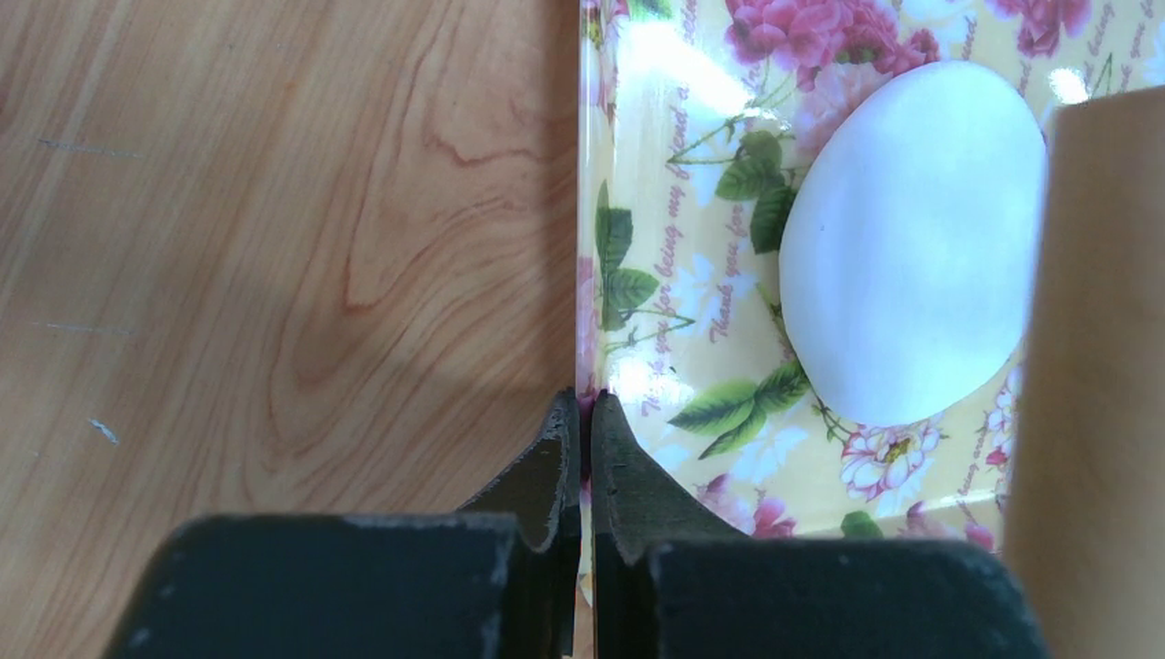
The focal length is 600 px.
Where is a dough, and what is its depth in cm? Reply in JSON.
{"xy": [911, 229], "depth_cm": 15.2}
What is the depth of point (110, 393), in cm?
12.3
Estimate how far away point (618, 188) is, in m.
0.14
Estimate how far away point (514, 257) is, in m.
0.14
